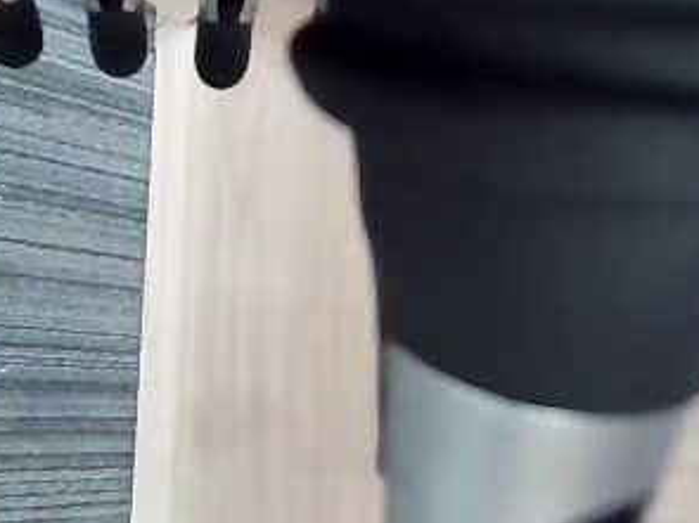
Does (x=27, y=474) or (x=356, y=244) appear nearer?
(x=27, y=474)

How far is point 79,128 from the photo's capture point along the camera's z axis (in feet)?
1.577

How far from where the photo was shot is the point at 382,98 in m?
0.049

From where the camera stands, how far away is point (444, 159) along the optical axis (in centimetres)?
4.8

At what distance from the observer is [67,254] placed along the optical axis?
18.24 inches

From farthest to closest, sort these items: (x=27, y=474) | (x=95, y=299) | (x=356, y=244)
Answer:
(x=356, y=244)
(x=95, y=299)
(x=27, y=474)

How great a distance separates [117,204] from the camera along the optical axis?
19.51 inches

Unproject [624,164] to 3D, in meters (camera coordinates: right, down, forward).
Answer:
(0.016, -0.006, 0.045)

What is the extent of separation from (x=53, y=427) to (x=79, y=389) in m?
0.029

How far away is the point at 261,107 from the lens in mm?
514

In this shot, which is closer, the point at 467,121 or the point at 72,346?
the point at 467,121

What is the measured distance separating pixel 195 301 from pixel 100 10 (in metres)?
0.326

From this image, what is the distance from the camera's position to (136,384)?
492 millimetres

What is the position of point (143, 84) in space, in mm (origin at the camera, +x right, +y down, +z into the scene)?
(-159, -138, 525)

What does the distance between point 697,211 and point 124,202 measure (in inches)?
19.36

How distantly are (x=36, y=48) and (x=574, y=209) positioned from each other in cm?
16.3

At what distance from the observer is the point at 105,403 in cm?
47.3

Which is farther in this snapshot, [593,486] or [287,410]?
[287,410]

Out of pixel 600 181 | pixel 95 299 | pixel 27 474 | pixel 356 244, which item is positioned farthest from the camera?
pixel 356 244

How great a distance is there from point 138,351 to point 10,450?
0.357 ft

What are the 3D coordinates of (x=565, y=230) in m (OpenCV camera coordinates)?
(0.013, -0.002, 0.048)

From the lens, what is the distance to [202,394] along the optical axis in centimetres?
45.6

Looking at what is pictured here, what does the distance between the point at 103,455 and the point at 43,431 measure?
0.046 metres
